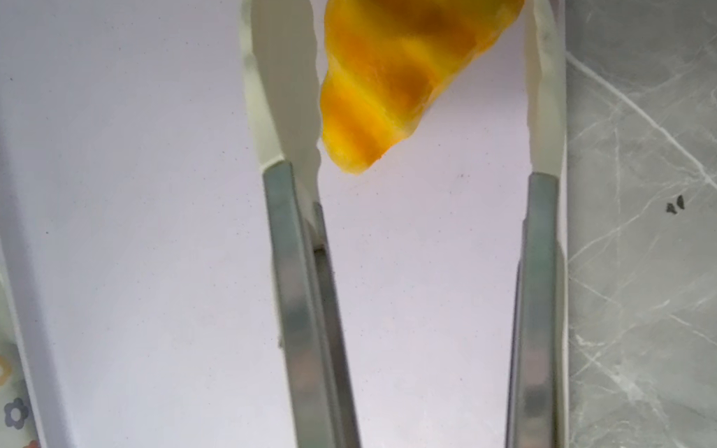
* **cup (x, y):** Cup not found.
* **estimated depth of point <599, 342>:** 8.2 in.
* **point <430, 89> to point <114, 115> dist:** 6.2 in.
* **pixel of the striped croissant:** <416, 25>
